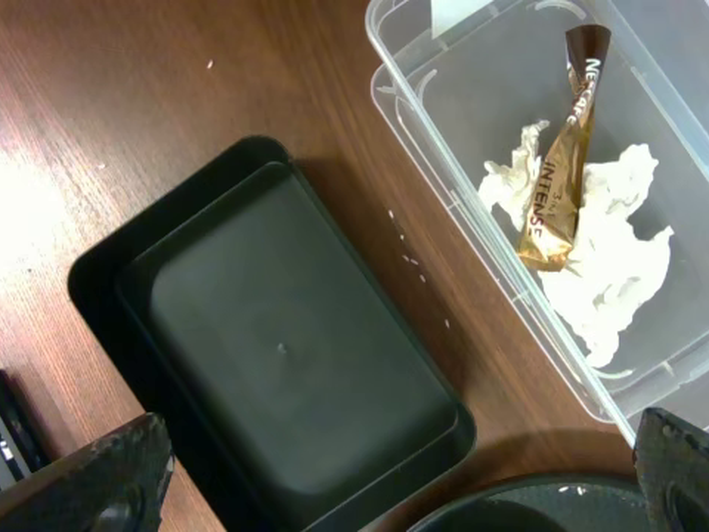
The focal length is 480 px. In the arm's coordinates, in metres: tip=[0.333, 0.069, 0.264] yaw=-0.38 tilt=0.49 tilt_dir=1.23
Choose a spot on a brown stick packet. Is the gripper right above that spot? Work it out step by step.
Brown stick packet: pixel (545, 244)
Where the gripper would land: (412, 324)
Offset right in the image ≈ 0.093 m
Offset up in the image ≈ 0.060 m
Image right, in the arm's axes = (cos(yaw), sin(yaw)) = (cos(-0.38), sin(-0.38)) = (0.929, -0.371)
Image up, in the arm's axes = (-sin(yaw), cos(yaw)) = (0.371, 0.929)
Move = offset right × image right + offset up × image up = 0.093 × (0.929, -0.371) + 0.060 × (0.371, 0.929) = (0.109, 0.021) m
New position = tip + move = (0.333, 0.069) + (0.109, 0.021) = (0.442, 0.090) m
Length of the move = √(0.109² + 0.021²) = 0.111 m
Lined up (within 0.02 m)? 0.111 ≥ 0.02, so no
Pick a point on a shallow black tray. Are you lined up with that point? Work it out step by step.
Shallow black tray: pixel (256, 339)
Where the gripper would land: (412, 324)
Offset right in the image ≈ -0.121 m
Offset up in the image ≈ -0.014 m
Image right, in the arm's axes = (cos(yaw), sin(yaw)) = (cos(-0.38), sin(-0.38)) = (0.929, -0.371)
Image up, in the arm's axes = (-sin(yaw), cos(yaw)) = (0.371, 0.929)
Move = offset right × image right + offset up × image up = -0.121 × (0.929, -0.371) + (-0.014) × (0.371, 0.929) = (-0.118, 0.032) m
New position = tip + move = (0.333, 0.069) + (-0.118, 0.032) = (0.215, 0.101) m
Length of the move = √((-0.118)² + 0.032²) = 0.122 m
Lined up (within 0.02 m)? 0.122 ≥ 0.02, so no
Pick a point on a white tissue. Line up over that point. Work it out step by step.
White tissue: pixel (598, 290)
Where the gripper would land: (412, 324)
Offset right in the image ≈ 0.132 m
Offset up in the image ≈ 0.028 m
Image right, in the arm's axes = (cos(yaw), sin(yaw)) = (cos(-0.38), sin(-0.38)) = (0.929, -0.371)
Image up, in the arm's axes = (-sin(yaw), cos(yaw)) = (0.371, 0.929)
Move = offset right × image right + offset up × image up = 0.132 × (0.929, -0.371) + 0.028 × (0.371, 0.929) = (0.133, -0.023) m
New position = tip + move = (0.333, 0.069) + (0.133, -0.023) = (0.466, 0.046) m
Length of the move = √(0.133² + (-0.023)²) = 0.135 m
Lined up to begin with (within 0.02 m)? 0.135 ≥ 0.02, so no
